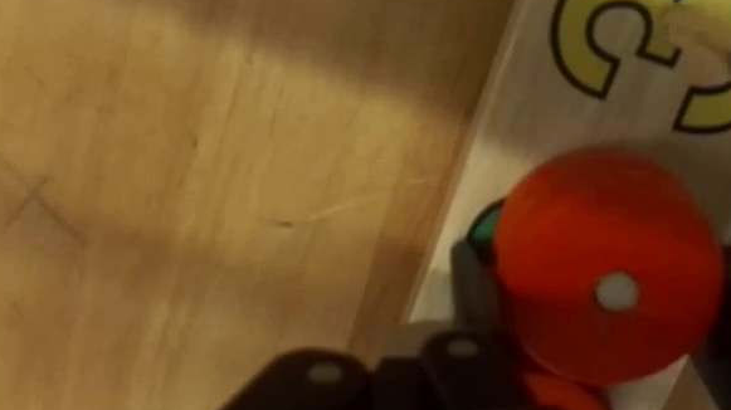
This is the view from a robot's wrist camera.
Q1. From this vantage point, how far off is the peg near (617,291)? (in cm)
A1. 14.7 centimetres.

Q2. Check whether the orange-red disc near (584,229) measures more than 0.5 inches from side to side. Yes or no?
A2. Yes.

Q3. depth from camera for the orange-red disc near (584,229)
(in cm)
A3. 14.5 centimetres.

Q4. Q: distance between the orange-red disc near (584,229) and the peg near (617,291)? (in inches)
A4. 0.5 inches.

